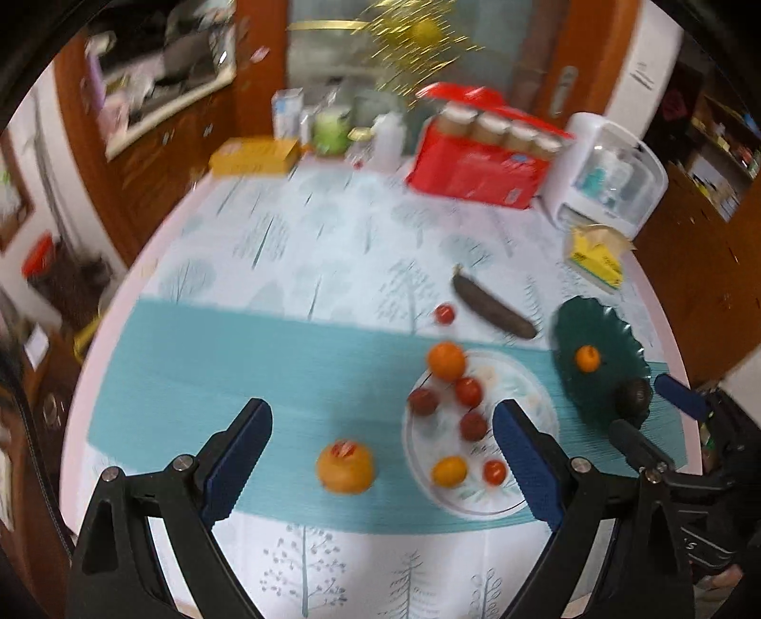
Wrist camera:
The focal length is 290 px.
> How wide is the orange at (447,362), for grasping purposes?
0.041 m
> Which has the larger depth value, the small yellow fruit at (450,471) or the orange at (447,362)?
the orange
